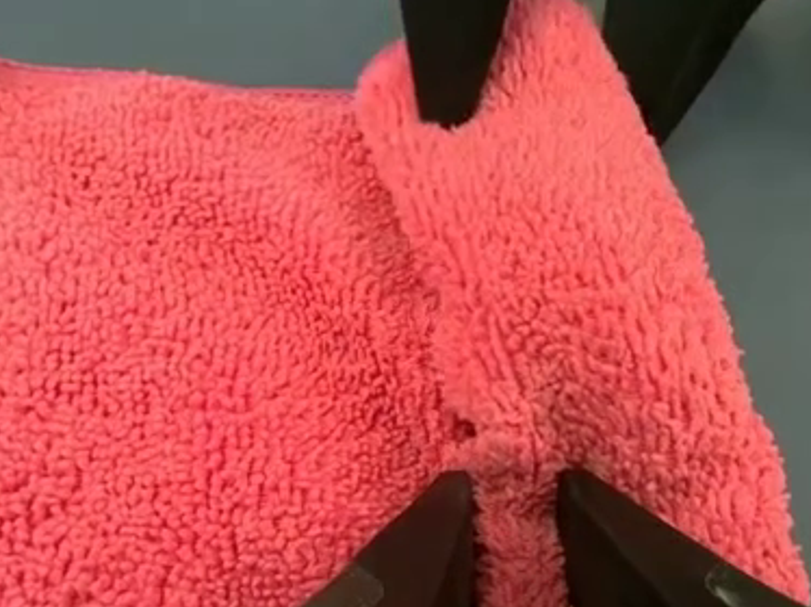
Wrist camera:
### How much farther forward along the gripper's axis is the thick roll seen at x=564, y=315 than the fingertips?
about 1.2 centimeters

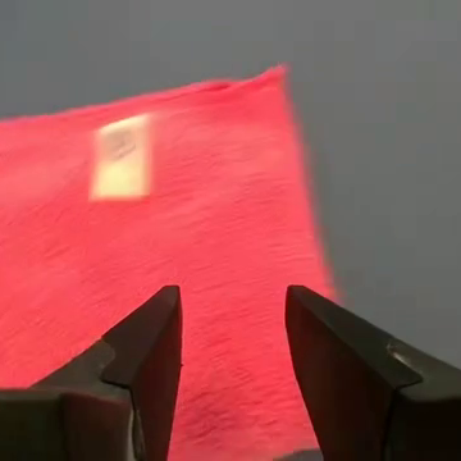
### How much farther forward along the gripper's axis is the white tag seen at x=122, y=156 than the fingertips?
about 8.9 centimeters

